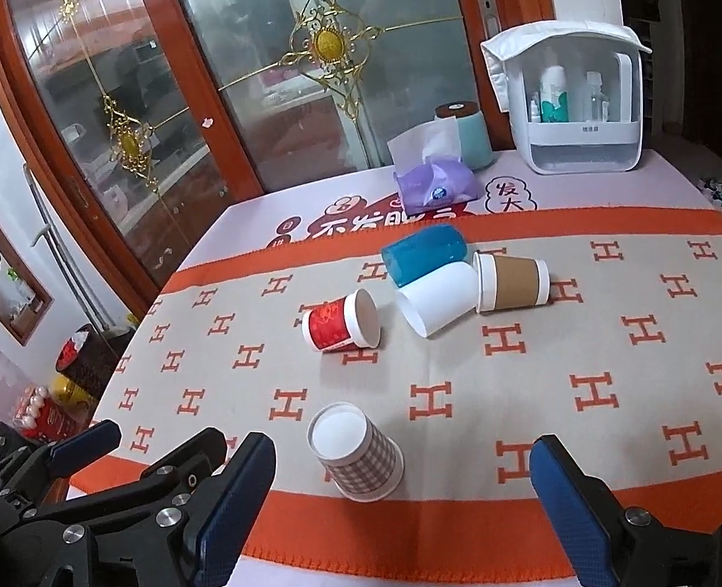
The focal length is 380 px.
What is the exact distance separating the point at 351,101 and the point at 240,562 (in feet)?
3.073

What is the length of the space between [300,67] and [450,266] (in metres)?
0.677

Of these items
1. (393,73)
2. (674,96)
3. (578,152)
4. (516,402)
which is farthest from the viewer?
(674,96)

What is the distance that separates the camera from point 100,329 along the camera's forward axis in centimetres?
146.6

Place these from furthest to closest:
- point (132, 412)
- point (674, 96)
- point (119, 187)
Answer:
point (674, 96)
point (119, 187)
point (132, 412)

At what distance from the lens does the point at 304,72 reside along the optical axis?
801mm

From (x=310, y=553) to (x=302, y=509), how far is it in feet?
0.163

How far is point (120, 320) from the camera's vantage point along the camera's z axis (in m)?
1.518

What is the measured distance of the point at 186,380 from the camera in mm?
550

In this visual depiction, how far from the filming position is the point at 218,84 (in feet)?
2.729

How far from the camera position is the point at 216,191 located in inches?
64.21

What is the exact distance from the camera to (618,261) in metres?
0.446

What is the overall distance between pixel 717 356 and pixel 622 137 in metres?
0.474

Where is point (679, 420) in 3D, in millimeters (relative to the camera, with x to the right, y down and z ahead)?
(323, 119, 261)

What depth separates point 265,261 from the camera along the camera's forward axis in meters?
0.729

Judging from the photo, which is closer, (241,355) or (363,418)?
(363,418)

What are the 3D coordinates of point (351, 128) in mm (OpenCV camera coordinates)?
(-33, -428, 900)

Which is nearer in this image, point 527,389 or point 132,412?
point 527,389

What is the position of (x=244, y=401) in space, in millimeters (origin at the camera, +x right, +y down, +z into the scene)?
(-161, 141, 476)

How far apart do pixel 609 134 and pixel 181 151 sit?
50.11 inches

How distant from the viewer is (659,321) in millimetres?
353

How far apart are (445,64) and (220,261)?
2.237 feet

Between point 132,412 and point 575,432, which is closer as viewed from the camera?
point 575,432
